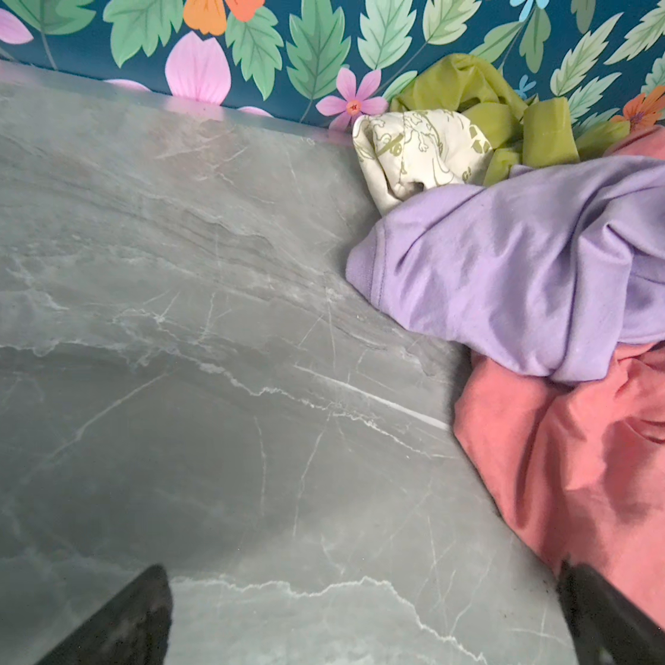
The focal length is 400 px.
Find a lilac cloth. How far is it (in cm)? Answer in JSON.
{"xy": [567, 261], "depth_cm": 24.6}
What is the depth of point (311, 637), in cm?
17.1
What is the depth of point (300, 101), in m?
0.321
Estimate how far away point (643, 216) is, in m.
0.244
